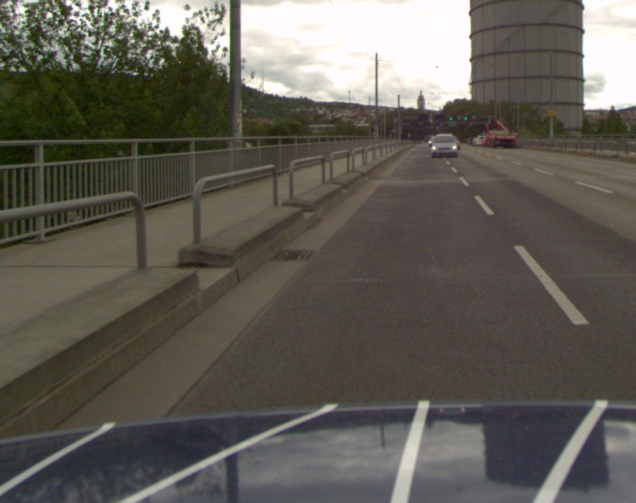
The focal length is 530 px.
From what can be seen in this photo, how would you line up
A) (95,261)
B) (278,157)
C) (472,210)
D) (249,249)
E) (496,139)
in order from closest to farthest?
1. (249,249)
2. (95,261)
3. (472,210)
4. (278,157)
5. (496,139)

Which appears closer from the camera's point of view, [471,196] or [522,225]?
[522,225]

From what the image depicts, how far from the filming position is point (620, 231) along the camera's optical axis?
24.5ft

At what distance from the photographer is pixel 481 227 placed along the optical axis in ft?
28.3

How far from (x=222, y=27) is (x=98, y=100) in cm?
563

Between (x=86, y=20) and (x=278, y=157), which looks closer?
(x=86, y=20)

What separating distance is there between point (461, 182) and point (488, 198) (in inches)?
159

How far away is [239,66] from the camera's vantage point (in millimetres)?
15229

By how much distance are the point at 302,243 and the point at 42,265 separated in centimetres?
329

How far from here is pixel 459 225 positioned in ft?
28.9

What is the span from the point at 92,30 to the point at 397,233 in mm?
9733

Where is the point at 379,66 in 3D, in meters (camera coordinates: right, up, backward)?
(6.89, 20.48, -56.43)

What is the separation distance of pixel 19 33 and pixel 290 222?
9.15 m

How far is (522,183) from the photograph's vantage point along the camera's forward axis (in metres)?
14.5

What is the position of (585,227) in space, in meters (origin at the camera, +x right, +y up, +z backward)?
(4.34, 0.30, -7.98)

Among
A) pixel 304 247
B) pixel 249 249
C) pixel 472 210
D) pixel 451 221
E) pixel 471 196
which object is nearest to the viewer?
pixel 249 249

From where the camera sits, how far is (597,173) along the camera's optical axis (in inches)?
676

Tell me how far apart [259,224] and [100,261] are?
6.70ft

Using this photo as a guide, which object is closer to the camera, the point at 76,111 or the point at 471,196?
the point at 471,196

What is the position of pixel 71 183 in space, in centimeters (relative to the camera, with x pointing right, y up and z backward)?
(-338, 102, -827)

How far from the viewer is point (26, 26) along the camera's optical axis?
1556 cm

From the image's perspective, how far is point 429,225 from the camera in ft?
29.5

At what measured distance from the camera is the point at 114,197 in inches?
367
